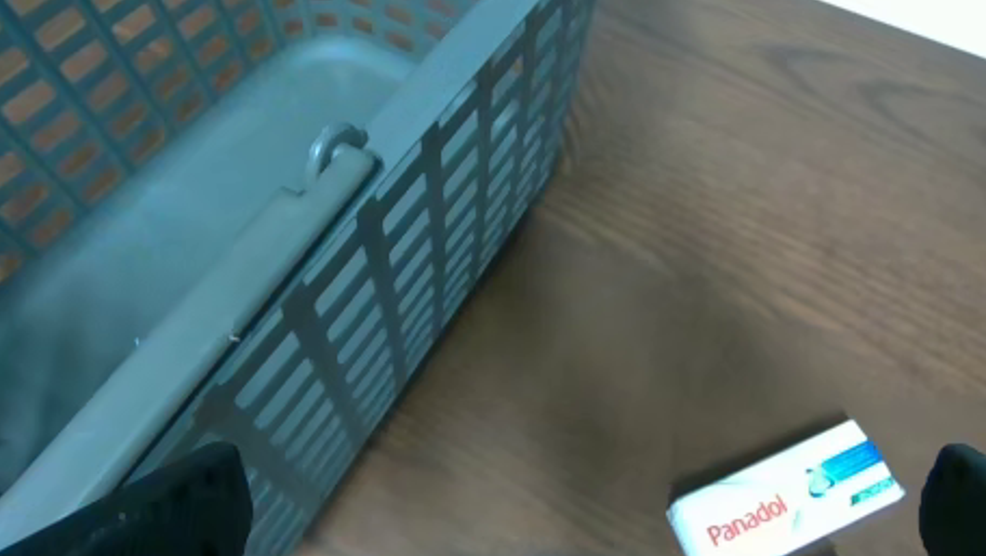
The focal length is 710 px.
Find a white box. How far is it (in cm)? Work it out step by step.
Location: (755, 515)
Endpoints: (687, 553), (877, 451)
Apparent span = √((877 - 687)² + (553 - 451)²) = 216 px
True span ≈ 12.7 cm
Depth = focal length · true span / apparent span = 710 · 12.7 / 216 = 41.7 cm
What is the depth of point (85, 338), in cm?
40.3
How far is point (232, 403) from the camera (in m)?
0.190
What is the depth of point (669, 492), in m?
0.414
